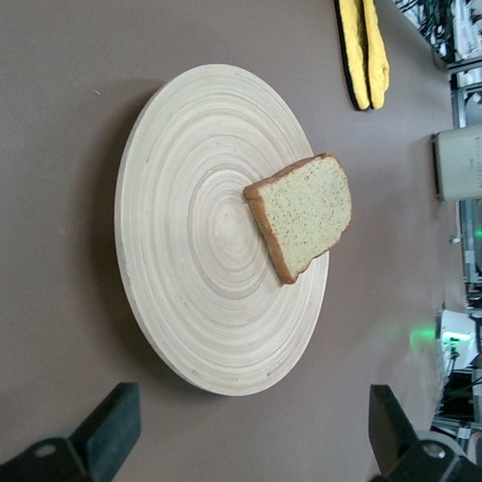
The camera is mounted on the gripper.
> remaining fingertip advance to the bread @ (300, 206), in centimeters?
Close to 28.0 centimeters.
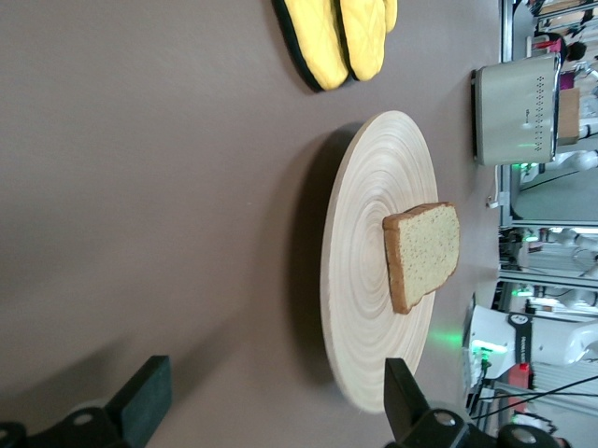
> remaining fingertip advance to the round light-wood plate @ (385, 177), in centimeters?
Close to 21.6 centimeters.
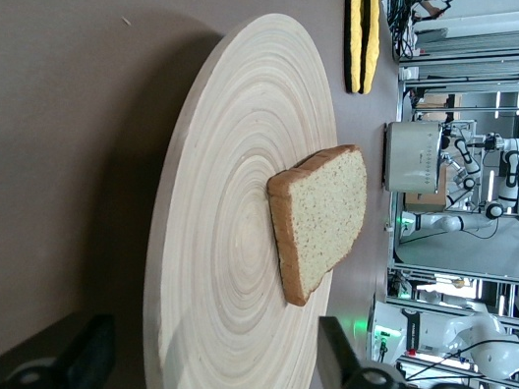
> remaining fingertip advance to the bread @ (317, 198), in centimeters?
Close to 16.5 centimeters.
